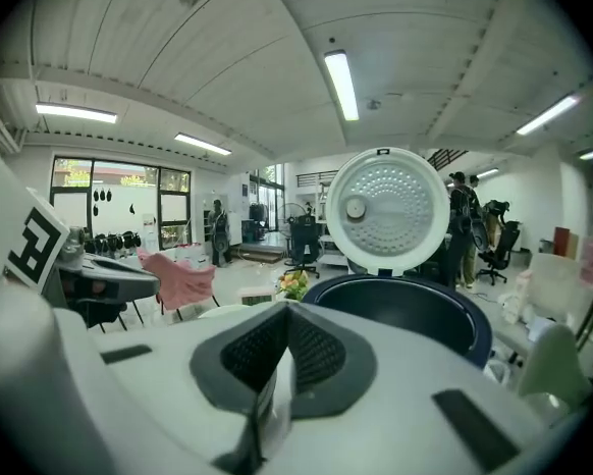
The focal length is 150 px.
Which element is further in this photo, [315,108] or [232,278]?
[232,278]

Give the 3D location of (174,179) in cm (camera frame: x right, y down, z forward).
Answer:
(-316.5, -147.6, 318.3)

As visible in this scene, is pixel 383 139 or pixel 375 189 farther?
pixel 383 139

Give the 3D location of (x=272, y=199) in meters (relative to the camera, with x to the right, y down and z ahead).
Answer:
(-0.838, -1.338, 5.230)

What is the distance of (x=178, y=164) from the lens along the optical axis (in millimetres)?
3120

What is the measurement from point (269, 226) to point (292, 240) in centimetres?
293.9

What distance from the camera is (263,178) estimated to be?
5.10 meters

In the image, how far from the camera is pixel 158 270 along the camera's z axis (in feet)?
3.58

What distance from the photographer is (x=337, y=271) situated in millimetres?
2979

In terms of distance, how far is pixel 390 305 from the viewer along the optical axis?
0.888 ft

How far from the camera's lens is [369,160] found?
0.990 feet

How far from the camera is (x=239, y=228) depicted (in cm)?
468.4

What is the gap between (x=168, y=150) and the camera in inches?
105.60

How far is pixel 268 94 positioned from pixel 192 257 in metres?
3.57

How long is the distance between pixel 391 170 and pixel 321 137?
3.28 meters

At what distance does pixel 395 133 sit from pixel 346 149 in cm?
112.1

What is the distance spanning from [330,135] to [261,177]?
3025 millimetres

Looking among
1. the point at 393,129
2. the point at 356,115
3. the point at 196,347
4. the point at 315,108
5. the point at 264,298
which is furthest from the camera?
the point at 393,129

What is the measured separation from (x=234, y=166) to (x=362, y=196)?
495.9 centimetres

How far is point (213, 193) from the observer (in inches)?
150.49

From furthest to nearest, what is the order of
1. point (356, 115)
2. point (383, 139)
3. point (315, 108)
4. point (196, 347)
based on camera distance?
1. point (383, 139)
2. point (315, 108)
3. point (356, 115)
4. point (196, 347)

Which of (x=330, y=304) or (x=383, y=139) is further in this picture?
(x=383, y=139)

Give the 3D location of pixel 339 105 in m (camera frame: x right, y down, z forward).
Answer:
(0.671, -1.949, 1.806)
